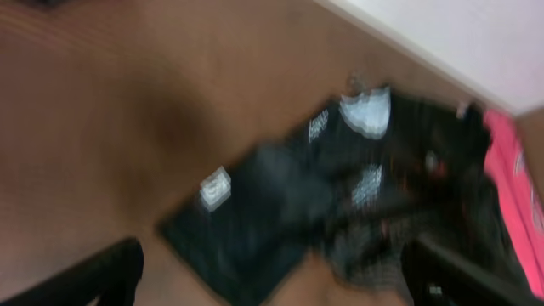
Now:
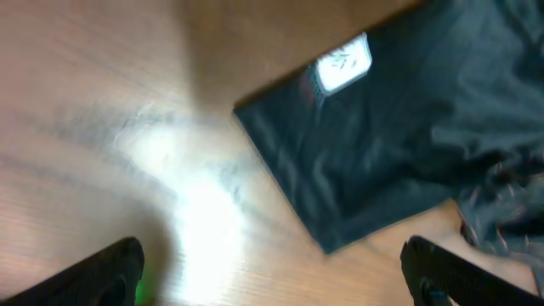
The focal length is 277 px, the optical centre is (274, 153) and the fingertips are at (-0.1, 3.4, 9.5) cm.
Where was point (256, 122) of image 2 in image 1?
[170, 232]
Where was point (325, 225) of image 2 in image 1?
[237, 294]
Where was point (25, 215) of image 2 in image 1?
out of view
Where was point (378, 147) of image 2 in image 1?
[253, 232]
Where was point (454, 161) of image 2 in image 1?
[301, 228]
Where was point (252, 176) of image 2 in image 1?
[175, 275]
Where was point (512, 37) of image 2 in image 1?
[292, 161]
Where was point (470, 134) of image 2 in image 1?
[301, 210]
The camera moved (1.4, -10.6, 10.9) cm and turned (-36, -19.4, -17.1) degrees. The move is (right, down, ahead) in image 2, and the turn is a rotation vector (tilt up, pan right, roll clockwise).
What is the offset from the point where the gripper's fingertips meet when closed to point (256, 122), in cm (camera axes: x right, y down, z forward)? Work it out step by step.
Match in image 1: (170, 232)
Lens distortion: small
Without the rotation = (170, 232) rotated by (36, 19.4, 17.1) degrees = (276, 33)
Shift in y = 33 - 122 = -89 px
Pixels from centre = 33 - 153 = -120 px
Depth = (focal length * move down - pixels from centre * move ahead) / shift = (277 * (-10.6) - (-120) * 10.9) / (-89) = (-2936.2 - (-1308)) / (-89) = -1628.2 / (-89) = 18.3 cm
Right of the camera = (x - centre x) * depth / focal length = (256 - 274) * 18.3 / 277 = -1.2 cm
Down from the camera = (y - centre y) * depth / focal length = (122 - 153) * 18.3 / 277 = -2.0 cm
Offset = (right, down, depth) - fingertips = (-1.2, -2.0, 18.3) - (-0.1, 3.4, 9.5) = (-1.1, -5.4, 8.8) cm
If I closed now, would that point be between the fingertips? no
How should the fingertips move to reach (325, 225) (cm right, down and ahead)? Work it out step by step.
Match in image 1: (237, 294)
Lens distortion: small
Without the rotation = (237, 294) rotated by (36, 19.4, 17.1) degrees = (322, 108)
Shift in y = 108 - 225 = -117 px
Pixels from centre = 108 - 153 = -45 px
Depth = (focal length * move down - pixels from centre * move ahead) / shift = (277 * (-10.6) - (-45) * 10.9) / (-117) = (-2936.2 - (-490.5)) / (-117) = -2445.7 / (-117) = 20.9 cm
Right of the camera = (x - centre x) * depth / focal length = (325 - 274) * 20.9 / 277 = 3.8 cm
Down from the camera = (y - centre y) * depth / focal length = (225 - 153) * 20.9 / 277 = 5.4 cm
Offset = (right, down, depth) - fingertips = (3.8, 5.4, 20.9) - (-0.1, 3.4, 9.5) = (3.9, 2.0, 11.4) cm
If I closed now, would that point be between the fingertips? no
